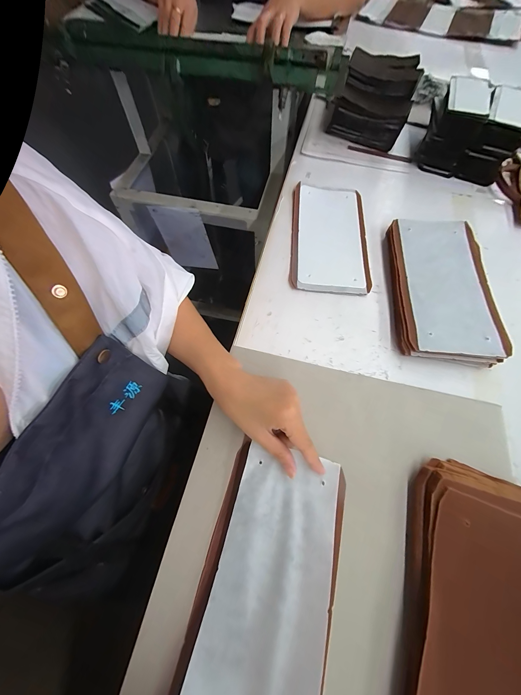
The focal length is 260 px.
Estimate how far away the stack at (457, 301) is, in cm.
41.3
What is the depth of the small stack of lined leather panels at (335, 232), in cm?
46.9
